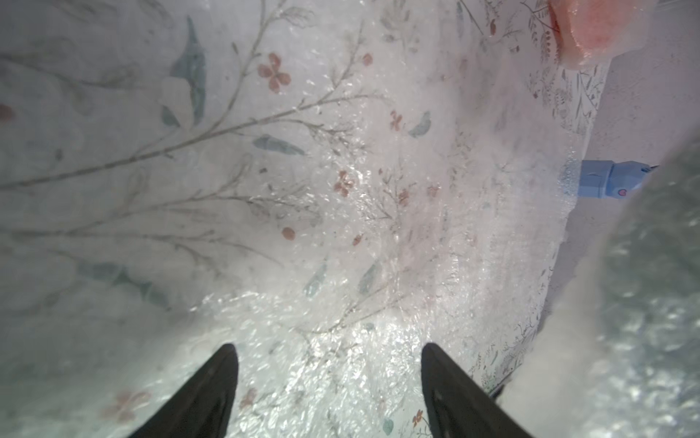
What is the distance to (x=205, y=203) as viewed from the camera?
9.7cm

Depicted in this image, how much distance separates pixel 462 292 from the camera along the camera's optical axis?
251 mm

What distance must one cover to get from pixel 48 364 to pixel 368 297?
0.472 ft

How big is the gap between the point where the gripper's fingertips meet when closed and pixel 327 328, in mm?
55

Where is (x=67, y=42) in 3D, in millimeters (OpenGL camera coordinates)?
(-77, 47, -70)

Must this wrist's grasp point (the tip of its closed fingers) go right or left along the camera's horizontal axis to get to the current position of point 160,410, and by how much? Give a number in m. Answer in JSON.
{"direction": "left", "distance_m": 0.043}

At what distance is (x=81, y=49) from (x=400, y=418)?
29.6 centimetres

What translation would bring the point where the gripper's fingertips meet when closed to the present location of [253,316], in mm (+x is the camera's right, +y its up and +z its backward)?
(-40, 6, -22)

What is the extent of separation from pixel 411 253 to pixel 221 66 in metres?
0.157

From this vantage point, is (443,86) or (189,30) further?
(443,86)

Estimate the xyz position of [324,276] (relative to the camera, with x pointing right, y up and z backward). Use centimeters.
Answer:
(-0.7, -3.1, -13.9)

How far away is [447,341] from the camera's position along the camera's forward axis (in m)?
0.252

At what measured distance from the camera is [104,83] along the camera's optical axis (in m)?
0.075

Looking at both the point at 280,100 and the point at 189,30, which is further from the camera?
the point at 280,100

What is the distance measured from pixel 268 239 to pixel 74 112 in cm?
7.4

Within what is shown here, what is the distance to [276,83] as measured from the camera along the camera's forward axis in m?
0.105

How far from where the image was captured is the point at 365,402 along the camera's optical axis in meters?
0.184

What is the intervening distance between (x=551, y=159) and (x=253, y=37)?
15.97 inches

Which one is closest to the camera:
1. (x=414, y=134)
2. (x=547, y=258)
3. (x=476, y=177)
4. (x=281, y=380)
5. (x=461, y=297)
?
(x=281, y=380)

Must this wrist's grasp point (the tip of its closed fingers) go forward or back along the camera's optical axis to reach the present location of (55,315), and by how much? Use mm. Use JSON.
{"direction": "back", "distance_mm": 18}

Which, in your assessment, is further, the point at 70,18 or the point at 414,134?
the point at 414,134

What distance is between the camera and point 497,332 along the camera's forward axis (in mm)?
344

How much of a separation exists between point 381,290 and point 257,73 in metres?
0.141

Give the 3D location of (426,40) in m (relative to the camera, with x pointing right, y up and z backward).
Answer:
(0.057, 0.105, -0.154)

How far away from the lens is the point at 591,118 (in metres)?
0.408

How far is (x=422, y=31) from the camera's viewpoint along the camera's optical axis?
0.151m

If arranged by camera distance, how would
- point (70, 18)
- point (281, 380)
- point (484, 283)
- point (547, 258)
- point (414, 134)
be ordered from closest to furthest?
point (70, 18) < point (281, 380) < point (414, 134) < point (484, 283) < point (547, 258)
